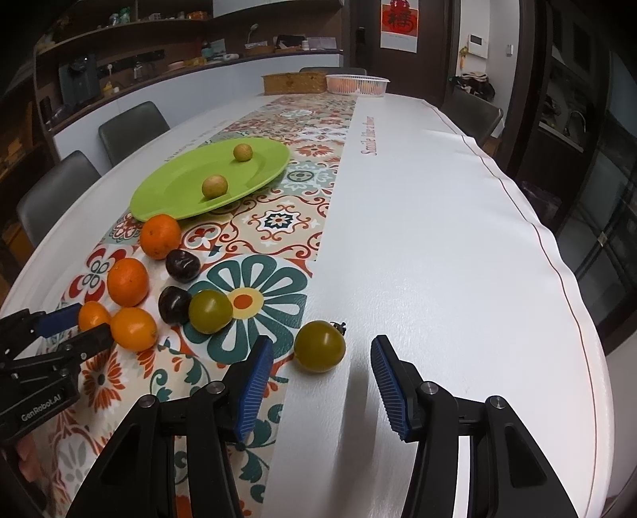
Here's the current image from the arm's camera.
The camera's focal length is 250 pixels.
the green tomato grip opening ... 3 cm
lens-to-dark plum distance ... 14 cm
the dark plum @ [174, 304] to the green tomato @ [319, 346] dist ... 10 cm
